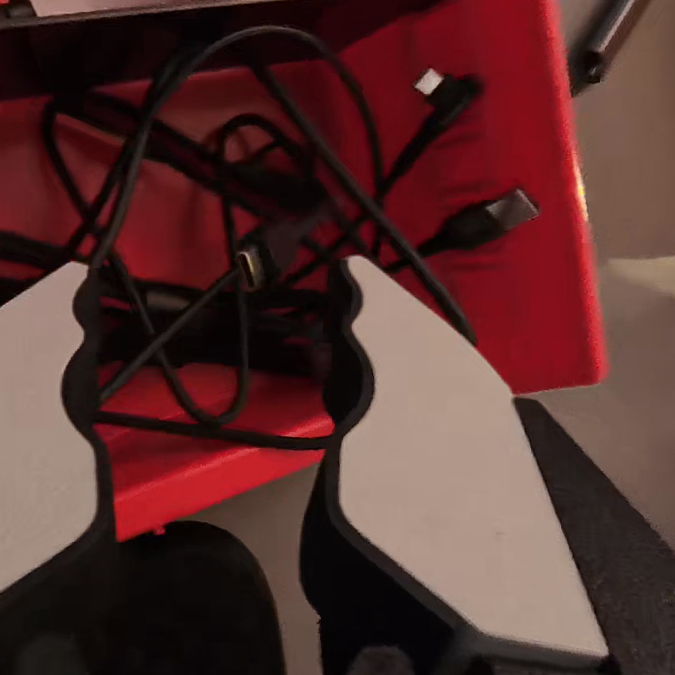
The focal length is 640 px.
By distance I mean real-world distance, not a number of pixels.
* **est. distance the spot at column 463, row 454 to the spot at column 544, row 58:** 16.3 centimeters
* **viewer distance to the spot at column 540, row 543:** 7.7 centimeters
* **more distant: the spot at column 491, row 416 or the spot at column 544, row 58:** the spot at column 544, row 58
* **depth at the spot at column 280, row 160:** 26.9 centimeters
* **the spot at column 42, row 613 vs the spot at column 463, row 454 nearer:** the spot at column 42, row 613
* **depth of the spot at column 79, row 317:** 10.1 centimeters
